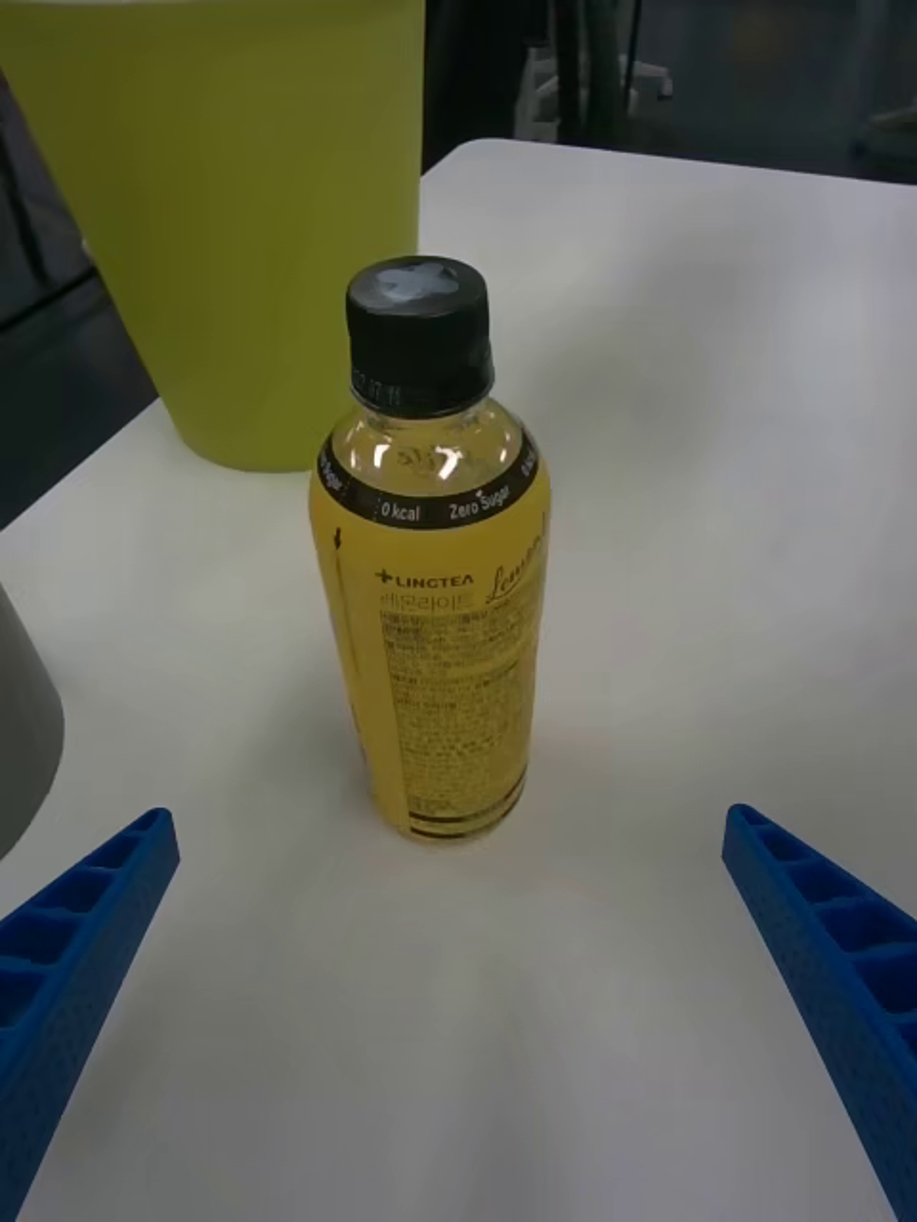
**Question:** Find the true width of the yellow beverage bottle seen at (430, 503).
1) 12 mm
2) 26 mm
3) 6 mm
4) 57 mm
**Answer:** 4) 57 mm

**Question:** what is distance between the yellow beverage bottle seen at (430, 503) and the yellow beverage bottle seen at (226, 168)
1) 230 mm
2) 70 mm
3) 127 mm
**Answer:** 1) 230 mm

